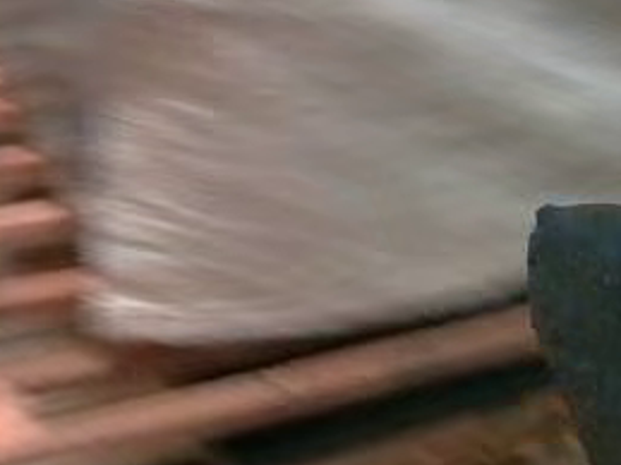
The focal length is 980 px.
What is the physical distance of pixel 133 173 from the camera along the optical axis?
0.30 metres

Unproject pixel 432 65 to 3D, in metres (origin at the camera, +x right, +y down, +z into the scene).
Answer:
(0.038, -0.053, 0.316)

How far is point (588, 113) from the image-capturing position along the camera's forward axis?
1.220 feet

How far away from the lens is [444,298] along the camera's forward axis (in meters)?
0.40

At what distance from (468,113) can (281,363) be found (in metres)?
0.12

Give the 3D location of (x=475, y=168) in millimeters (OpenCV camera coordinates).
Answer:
(57, -23, 360)

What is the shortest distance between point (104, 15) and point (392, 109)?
10.3 cm

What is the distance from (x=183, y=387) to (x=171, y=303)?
5.0cm

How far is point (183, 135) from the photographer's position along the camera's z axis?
29.3cm

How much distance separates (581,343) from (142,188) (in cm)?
22.1

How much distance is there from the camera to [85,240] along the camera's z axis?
0.32 m

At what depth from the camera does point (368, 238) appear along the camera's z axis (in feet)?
1.16

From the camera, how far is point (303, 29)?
0.28 meters

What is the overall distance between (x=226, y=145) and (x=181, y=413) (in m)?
0.11

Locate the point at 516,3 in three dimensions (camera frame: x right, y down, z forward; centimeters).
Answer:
(6.4, -7.2, 31.6)

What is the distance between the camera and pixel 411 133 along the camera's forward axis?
331 mm

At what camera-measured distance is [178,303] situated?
0.34 meters
